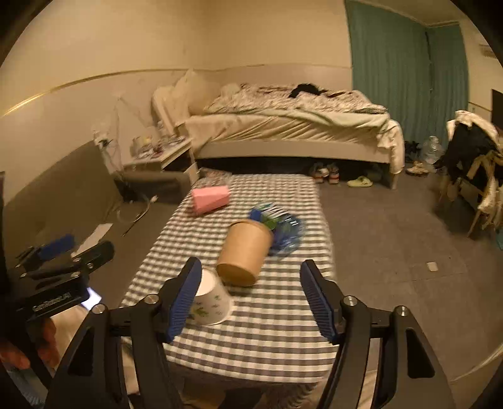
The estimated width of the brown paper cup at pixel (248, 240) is 0.071m.
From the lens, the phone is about 0.483m away.
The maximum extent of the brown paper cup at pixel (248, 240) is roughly 0.116m.
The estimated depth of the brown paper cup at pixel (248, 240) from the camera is 0.311m.
